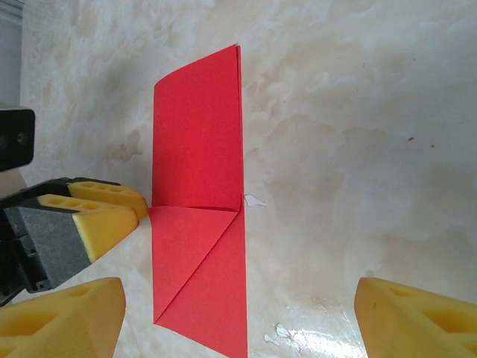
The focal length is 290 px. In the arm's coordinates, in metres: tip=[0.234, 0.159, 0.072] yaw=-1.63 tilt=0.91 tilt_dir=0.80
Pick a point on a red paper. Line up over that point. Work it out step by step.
Red paper: at (196, 212)
Going straight down, the gripper lands at: (332, 265)
Gap right in the picture ≈ -0.100 m
Gap up in the picture ≈ 0.024 m
Picture right, in the arm's axes = (cos(yaw), sin(yaw)) = (cos(-1.63), sin(-1.63)) = (-0.059, -0.998)
Picture up, in the arm's axes = (-sin(yaw), cos(yaw)) = (0.998, -0.059)
Move = gap right × picture right + gap up × picture up = -0.100 × (-0.059, -0.998) + 0.024 × (0.998, -0.059) = (0.030, 0.098) m
Target = tip + move = (0.234, 0.159) + (0.030, 0.098) = (0.264, 0.257) m
Distance to move = √(0.030² + 0.098²) = 0.102 m
Already lined up (within 0.02 m)? 0.102 ≥ 0.02, so no
